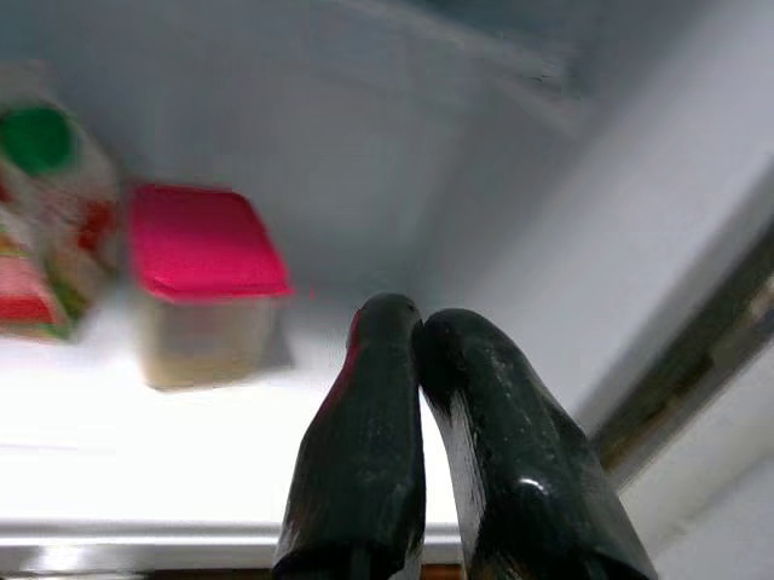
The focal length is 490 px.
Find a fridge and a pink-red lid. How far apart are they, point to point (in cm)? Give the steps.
Fridge: at (569, 187), depth ≈ 24.7 cm
Pink-red lid: at (200, 242), depth ≈ 24.9 cm
Gap in the image plane ≈ 18.9 cm
Depth gap = 24.9 - 24.7 = 0.2 cm
Distance = √(gap in the image plane² + depth gap²) = √(18.9² + 0.2²) = 18.9 cm
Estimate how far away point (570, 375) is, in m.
0.225
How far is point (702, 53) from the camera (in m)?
0.191
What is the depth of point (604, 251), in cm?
21.9
